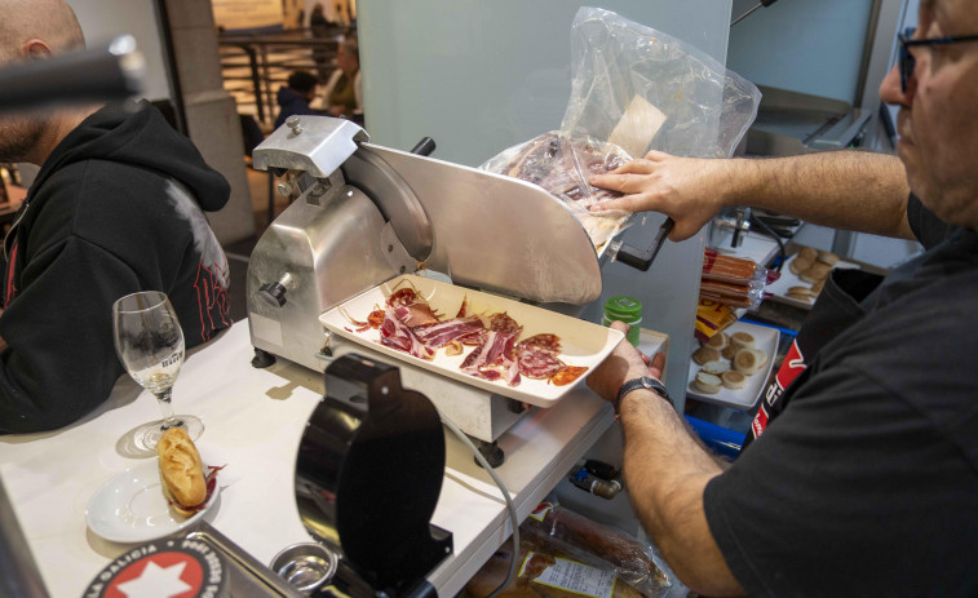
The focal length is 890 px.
- Camera-to-meat slicer range, in cm?
- Depth: 122.1 centimeters.
- Depth order question: does pixel (939, 85) come after the wine glass going away from the camera? Write 1 for yes and 0 for no.
- 0
- From the wine glass at pixel (153, 357), how far is the plastic vacuum bag at pixel (629, 113), in cm?
- ~73.2 centimeters
- Which is closer to the camera if you compare the white saucer and the plastic vacuum bag at pixel (629, 113)?
- Closer: the white saucer
- Need to know how much deeper pixel (673, 293) is than the white rectangular tray at pixel (485, 304). [cm]
- Around 32.7 centimeters, I think.
- Between pixel (544, 116) and pixel (970, 212), which is further from where the shot was taken?
- Pixel (544, 116), I'd say.
